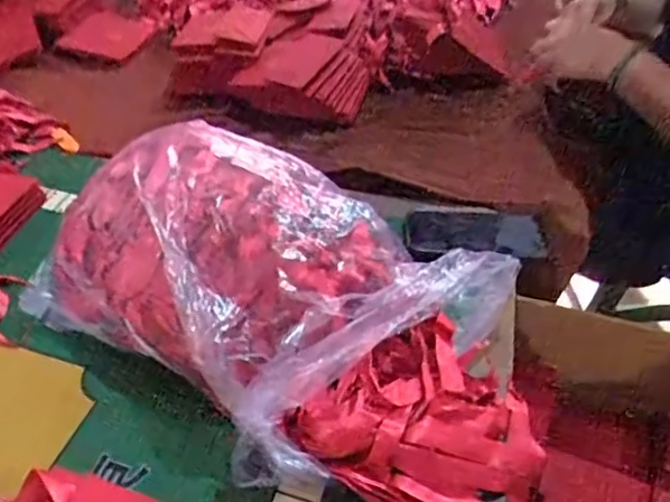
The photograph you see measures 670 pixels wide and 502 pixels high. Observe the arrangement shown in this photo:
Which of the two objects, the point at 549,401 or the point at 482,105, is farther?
the point at 482,105

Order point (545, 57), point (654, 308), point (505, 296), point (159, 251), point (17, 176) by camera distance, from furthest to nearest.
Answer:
point (654, 308)
point (545, 57)
point (17, 176)
point (505, 296)
point (159, 251)

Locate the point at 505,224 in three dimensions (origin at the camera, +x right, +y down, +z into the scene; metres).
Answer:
(0.214, -0.032, 0.799)

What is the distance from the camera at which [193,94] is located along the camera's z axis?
0.964 metres

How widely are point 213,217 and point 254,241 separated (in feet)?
0.150

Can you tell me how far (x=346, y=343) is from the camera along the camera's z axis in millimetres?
556

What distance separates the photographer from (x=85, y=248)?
63.3 cm

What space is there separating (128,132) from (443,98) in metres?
0.528

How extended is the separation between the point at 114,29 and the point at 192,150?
56.0cm

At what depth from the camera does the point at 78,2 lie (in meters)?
1.114

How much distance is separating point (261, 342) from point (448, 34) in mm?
673

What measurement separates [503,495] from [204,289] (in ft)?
1.035

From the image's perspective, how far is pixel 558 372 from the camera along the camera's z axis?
85.4 centimetres

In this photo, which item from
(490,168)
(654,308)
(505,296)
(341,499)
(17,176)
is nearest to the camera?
(341,499)

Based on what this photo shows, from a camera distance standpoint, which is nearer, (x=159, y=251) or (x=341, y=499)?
(x=341, y=499)

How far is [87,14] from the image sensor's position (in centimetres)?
109.9

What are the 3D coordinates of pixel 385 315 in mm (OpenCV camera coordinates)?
(46, 59, 566)

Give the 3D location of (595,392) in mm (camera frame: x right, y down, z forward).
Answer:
(355, 194, 857)

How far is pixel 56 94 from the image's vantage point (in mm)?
1109

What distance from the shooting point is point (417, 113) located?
3.302 ft

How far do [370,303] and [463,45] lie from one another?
63.0 centimetres

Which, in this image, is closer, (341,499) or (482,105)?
(341,499)

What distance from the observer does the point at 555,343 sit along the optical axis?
0.842 m
